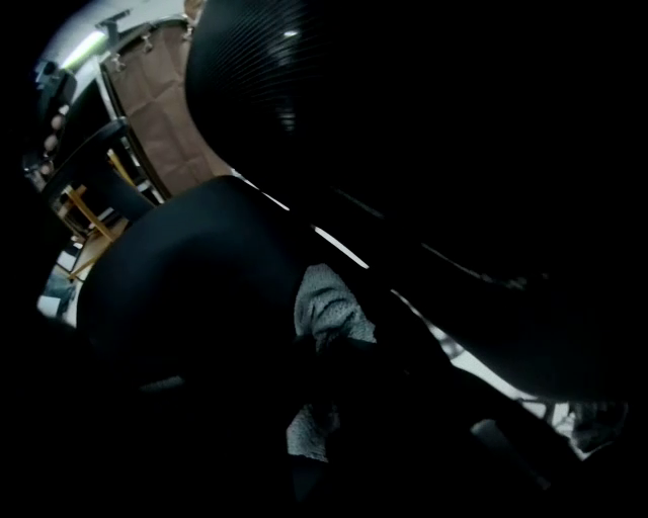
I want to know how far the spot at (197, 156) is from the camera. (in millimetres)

Its depth is about 458 mm.

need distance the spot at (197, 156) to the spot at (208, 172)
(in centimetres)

Somewhere around 8.5 cm.

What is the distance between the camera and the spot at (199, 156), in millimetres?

Around 462 mm.

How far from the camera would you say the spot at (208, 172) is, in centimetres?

Close to 52.8 cm.

